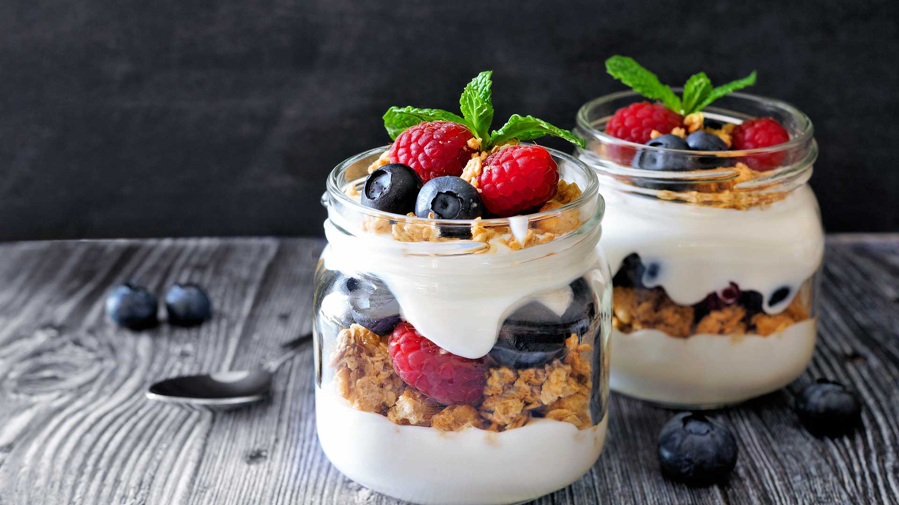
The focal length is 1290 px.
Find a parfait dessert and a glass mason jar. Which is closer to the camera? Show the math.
Parfait dessert: at (705, 237), depth ≈ 41.1 cm
Glass mason jar: at (470, 317), depth ≈ 35.5 cm
Compare the depths: 35.5 < 41.1
Closer: glass mason jar
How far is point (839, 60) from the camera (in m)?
0.558
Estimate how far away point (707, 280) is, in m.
0.414
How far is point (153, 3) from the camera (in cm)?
55.2
